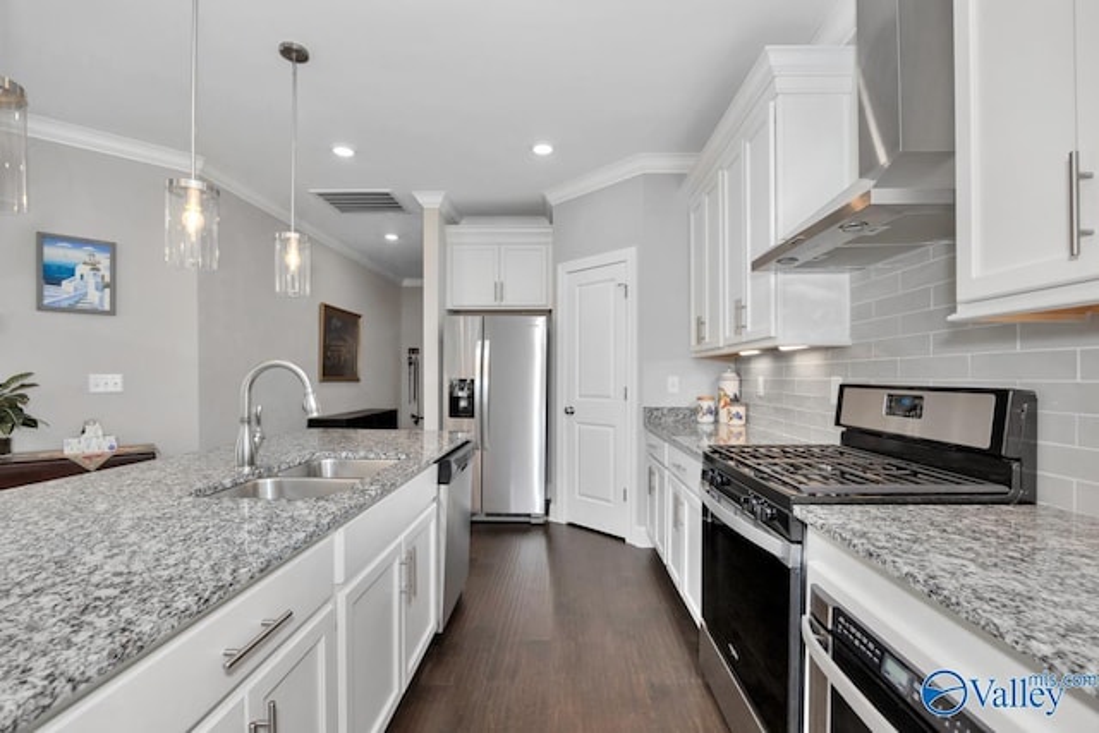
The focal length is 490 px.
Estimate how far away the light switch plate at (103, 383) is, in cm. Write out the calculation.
Edge pixels: (87, 384), (123, 384)
Actual size ≈ 22.7 cm
Size in the image = 123 - 87 = 36 px
Distance = focal length * actual size / size in the image = 490 * 22.7 / 36 = 309.0 cm
